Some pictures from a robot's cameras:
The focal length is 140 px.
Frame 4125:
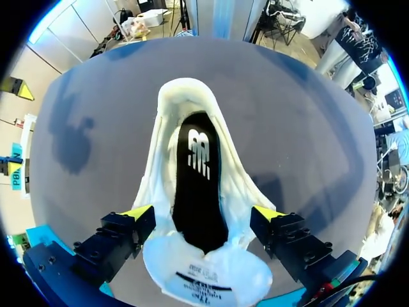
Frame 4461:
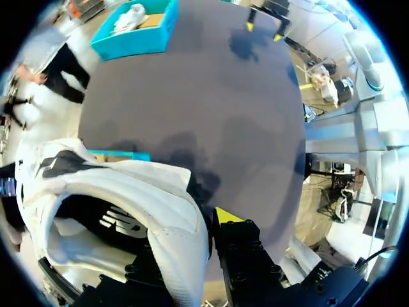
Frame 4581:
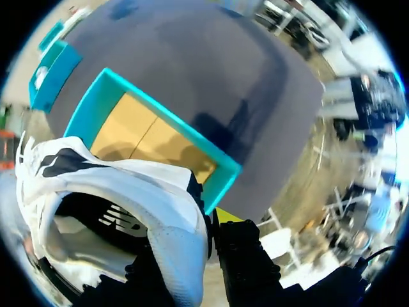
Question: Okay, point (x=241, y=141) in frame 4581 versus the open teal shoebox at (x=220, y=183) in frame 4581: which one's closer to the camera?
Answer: the open teal shoebox at (x=220, y=183) in frame 4581

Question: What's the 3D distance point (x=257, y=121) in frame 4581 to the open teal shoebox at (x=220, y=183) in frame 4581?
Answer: around 237 mm

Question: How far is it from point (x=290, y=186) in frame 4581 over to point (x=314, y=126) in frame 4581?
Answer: around 854 mm

